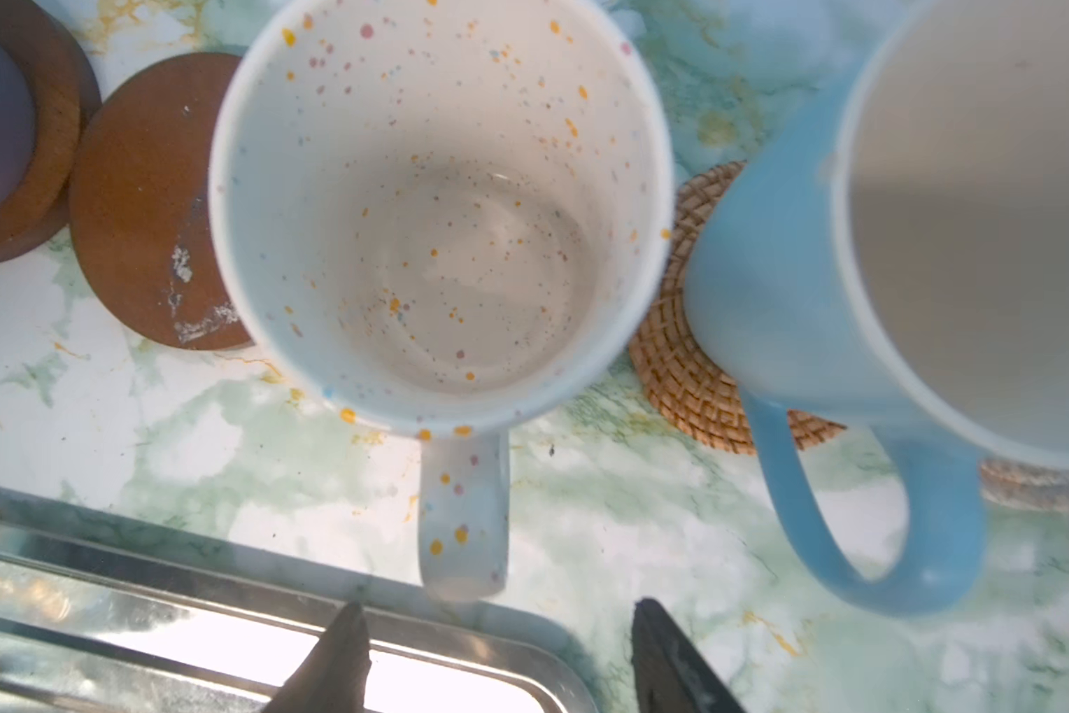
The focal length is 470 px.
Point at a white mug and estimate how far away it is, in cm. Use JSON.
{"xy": [444, 190], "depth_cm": 17.5}
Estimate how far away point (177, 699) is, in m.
0.19
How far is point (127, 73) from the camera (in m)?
0.20
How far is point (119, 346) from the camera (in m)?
0.19
